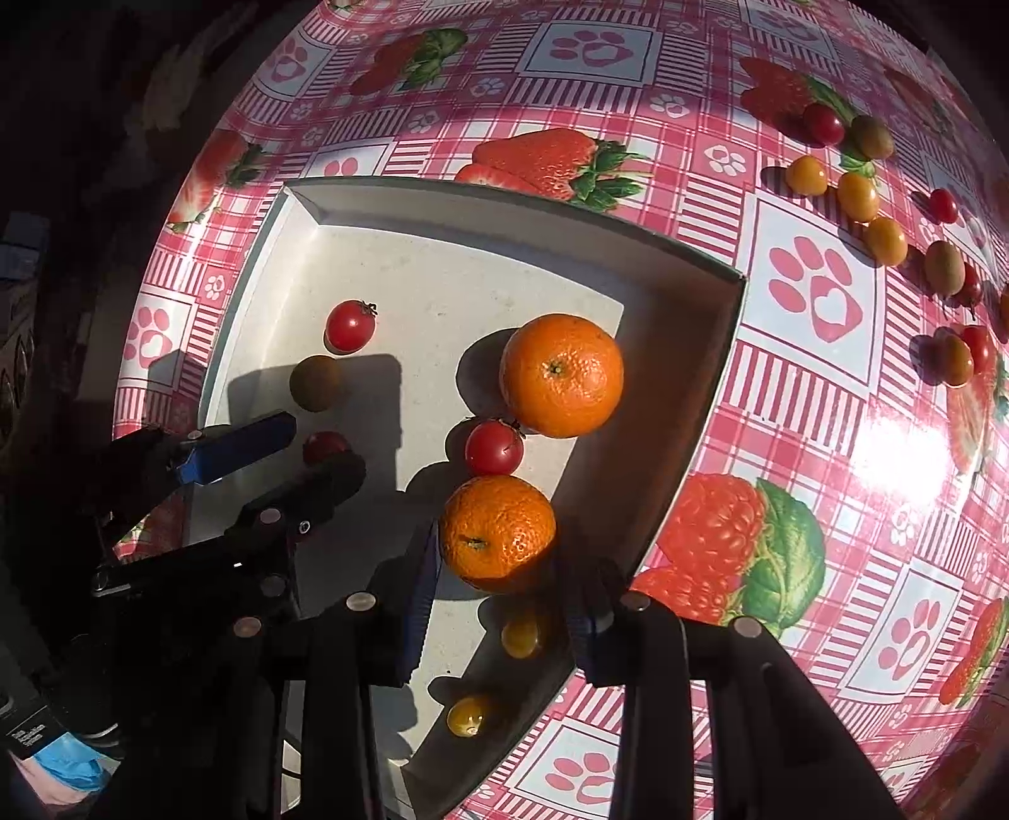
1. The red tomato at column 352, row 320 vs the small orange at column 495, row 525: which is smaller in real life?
The red tomato.
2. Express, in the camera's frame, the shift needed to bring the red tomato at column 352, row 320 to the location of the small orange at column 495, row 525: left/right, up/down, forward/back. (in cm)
5.9 cm to the right, then 7.2 cm down, then 4.2 cm back.
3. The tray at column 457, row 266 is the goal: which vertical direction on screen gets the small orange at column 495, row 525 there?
Up.
